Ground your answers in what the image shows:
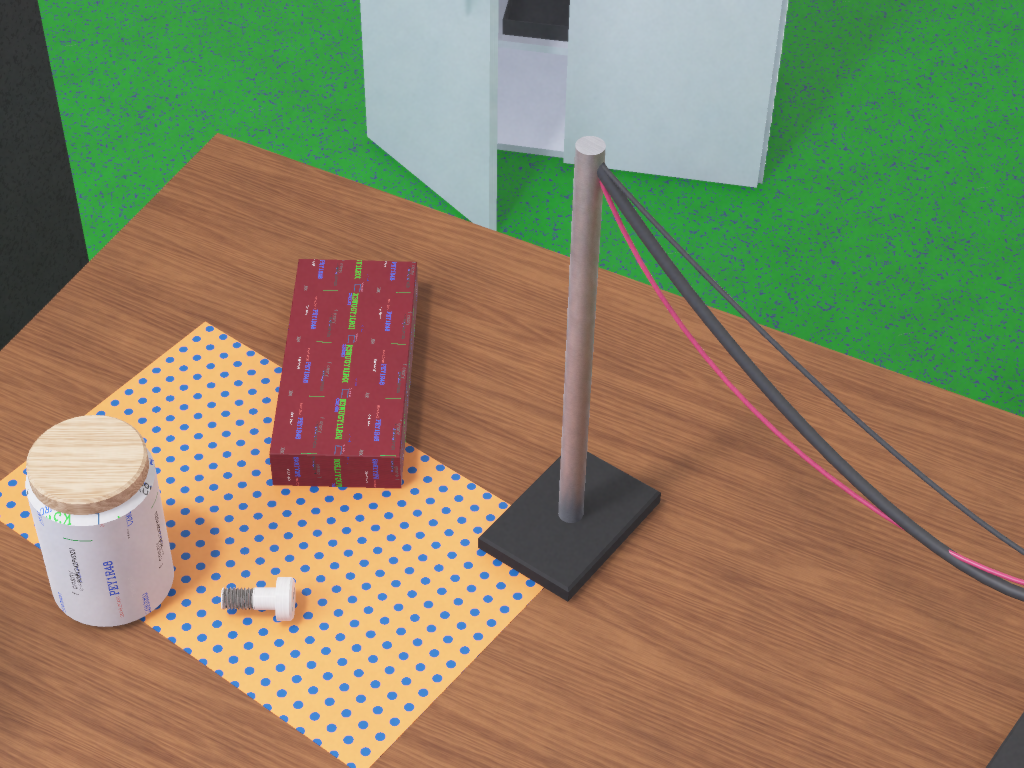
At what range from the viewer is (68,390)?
1497mm

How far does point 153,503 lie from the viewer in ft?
4.22

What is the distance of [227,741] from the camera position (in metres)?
1.28

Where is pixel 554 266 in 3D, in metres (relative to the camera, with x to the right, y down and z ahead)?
(0.035, -0.098, 1.602)

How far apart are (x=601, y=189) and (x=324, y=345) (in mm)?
382

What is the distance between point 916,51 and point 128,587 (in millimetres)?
2068

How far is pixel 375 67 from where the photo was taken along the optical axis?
2.76 meters

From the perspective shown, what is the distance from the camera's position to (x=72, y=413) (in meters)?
1.48

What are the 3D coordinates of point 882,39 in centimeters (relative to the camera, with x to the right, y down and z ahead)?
(59.1, -54.9, 306.8)

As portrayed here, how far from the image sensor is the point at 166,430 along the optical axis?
1468 millimetres

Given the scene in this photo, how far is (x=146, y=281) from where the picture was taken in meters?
1.58

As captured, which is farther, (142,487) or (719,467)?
(719,467)

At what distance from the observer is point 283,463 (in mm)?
1412

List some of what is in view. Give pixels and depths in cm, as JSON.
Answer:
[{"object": "jar", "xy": [99, 520], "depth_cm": 125.4}, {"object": "bolt", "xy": [263, 598], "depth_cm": 133.1}]

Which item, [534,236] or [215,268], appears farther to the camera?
[534,236]

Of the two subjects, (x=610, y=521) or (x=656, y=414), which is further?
(x=656, y=414)

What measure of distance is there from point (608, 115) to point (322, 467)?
4.750 feet

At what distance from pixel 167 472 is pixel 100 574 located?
0.16 m
